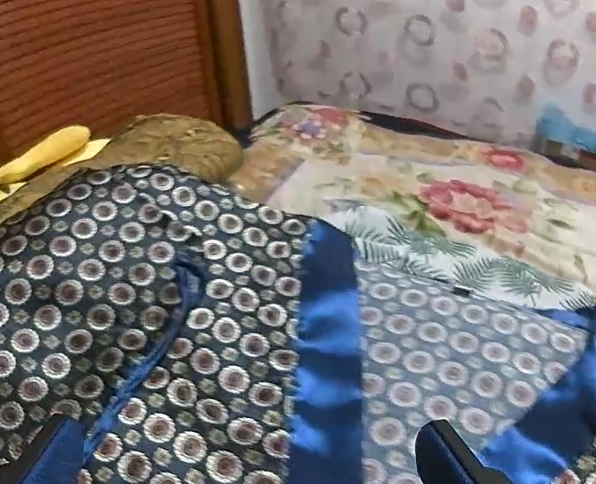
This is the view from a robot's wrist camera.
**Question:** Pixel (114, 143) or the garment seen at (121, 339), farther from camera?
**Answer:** pixel (114, 143)

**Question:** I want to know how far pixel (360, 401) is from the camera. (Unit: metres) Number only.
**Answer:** 0.199

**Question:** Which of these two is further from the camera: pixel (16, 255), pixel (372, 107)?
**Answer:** pixel (372, 107)

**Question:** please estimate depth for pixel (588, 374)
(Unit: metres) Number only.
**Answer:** 0.177

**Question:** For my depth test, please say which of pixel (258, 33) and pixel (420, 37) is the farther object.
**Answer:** pixel (258, 33)

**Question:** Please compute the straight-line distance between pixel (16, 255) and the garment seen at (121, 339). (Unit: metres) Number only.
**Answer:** 0.087

